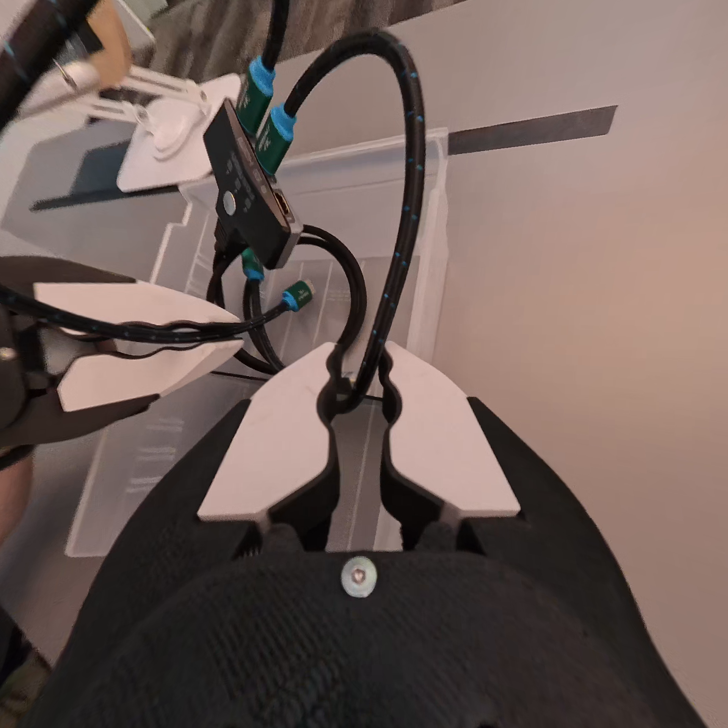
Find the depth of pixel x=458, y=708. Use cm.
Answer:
3.8 cm
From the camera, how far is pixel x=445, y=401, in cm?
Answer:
9.3 cm
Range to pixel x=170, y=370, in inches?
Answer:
6.8 in
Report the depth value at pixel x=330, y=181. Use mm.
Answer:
202 mm
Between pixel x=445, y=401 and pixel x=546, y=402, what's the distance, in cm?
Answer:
14.7 cm
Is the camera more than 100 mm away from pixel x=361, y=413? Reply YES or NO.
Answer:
YES
